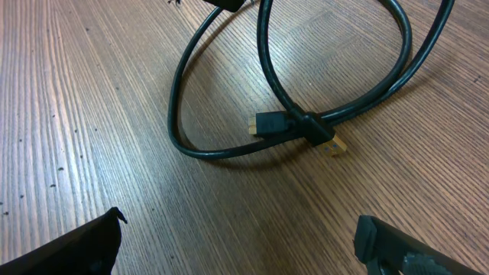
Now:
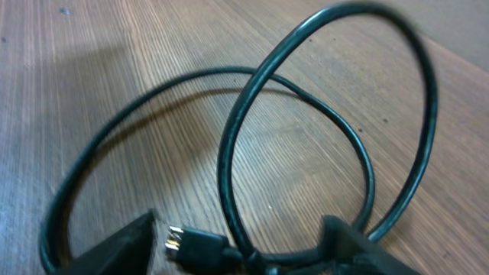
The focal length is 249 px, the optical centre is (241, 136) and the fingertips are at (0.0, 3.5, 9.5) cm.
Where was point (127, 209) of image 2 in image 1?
[211, 112]
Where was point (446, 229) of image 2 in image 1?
[482, 56]
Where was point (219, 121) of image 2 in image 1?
[254, 29]
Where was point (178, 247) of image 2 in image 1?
[255, 126]
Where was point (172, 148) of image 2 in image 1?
[226, 64]
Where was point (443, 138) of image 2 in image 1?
out of view
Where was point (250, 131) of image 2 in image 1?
[284, 31]
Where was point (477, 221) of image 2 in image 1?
out of view
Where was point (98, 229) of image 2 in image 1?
[199, 127]
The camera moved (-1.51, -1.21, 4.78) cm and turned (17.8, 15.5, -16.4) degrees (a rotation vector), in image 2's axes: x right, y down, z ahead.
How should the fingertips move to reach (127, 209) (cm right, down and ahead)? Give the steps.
Same point in image 1: (211, 112)
Lens distortion: small
With the camera's turn undone = (211, 112) rotated by (-17.8, -15.5, 16.4) degrees = (135, 172)
Disparity in y = 172 - 209 = -37 px
Pixels from centre = 172 - 136 = 36 px
Depth = (focal length * move down - pixels from centre * move ahead) / disparity = (249 * (-1.21) - 36 * 4.78) / (-37) = (-301.29 - 172.08) / (-37) = -473.37 / (-37) = 12.8 cm
Right of the camera = (x - centre x) * depth / focal length = (127 - 241) * 12.8 / 249 = -5.9 cm
Down from the camera = (y - centre y) * depth / focal length = (209 - 136) * 12.8 / 249 = 3.8 cm
From the fingertips = (right, down, depth) - fingertips = (-5.9, 3.8, 12.8) - (0.0, 3.5, 9.5) = (-5.9, 0.3, 3.3) cm
If I closed now, would that point be between the fingertips? no
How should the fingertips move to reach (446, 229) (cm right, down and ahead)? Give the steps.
Same point in image 1: (482, 56)
Lens distortion: small
With the camera's turn undone = (482, 56) rotated by (-17.8, -15.5, 16.4) degrees = (376, 191)
Disparity in x = 376 - 446 = -70 px
Pixels from centre = 376 - 241 = 135 px
Depth = (focal length * move right - pixels from centre * move ahead) / disparity = (249 * (-1.51) - 135 * 4.78) / (-70) = (-375.99 - 645.3) / (-70) = -1021.29 / (-70) = 14.6 cm
Right of the camera ≈ 12.2 cm
Down from the camera ≈ 5.5 cm
From the fingertips = (right, down, depth) - fingertips = (12.2, 5.5, 14.6) - (0.0, 3.5, 9.5) = (12.2, 2.0, 5.1) cm
If I closed now, would that point be between the fingertips? no
